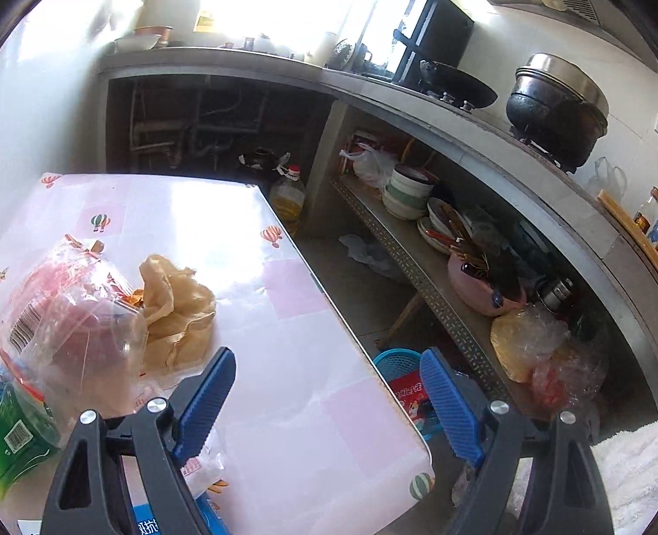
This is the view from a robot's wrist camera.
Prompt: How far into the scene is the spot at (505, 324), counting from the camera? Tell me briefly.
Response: About 57 centimetres from the camera.

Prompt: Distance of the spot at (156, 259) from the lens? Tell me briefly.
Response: Maybe 20 centimetres.

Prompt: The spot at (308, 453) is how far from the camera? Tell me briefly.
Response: Roughly 20 centimetres from the viewpoint.

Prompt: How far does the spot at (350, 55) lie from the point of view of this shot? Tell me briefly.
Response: 116 centimetres.

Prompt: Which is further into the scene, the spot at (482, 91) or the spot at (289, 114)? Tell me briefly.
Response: It would be the spot at (289, 114).

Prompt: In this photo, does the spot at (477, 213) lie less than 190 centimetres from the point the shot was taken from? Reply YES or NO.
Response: YES

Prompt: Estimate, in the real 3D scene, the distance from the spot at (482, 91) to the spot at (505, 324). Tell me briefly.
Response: 73 centimetres or so.

